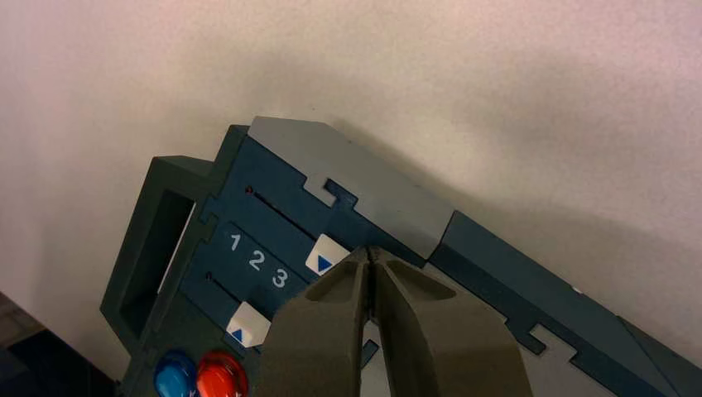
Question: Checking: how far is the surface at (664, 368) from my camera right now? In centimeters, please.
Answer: 14.3 cm

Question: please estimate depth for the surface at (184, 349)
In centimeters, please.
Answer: 20.1 cm

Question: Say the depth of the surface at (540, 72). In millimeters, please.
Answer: 190 mm

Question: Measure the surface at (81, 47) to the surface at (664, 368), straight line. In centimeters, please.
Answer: 46.0 cm

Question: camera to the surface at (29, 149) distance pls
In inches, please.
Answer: 14.5 in

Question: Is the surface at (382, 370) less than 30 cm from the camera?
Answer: yep

